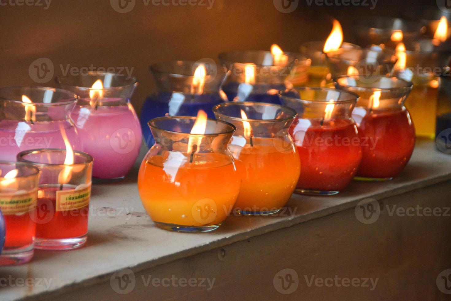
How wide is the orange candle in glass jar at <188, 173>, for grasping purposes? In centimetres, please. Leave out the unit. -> 7.7
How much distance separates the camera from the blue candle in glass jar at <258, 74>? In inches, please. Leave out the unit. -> 30.2
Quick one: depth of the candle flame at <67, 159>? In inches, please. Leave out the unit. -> 23.7
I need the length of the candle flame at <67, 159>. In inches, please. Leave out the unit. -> 1.5
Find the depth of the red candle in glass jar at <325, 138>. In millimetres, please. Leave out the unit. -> 695
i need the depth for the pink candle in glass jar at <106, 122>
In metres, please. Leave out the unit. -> 0.704
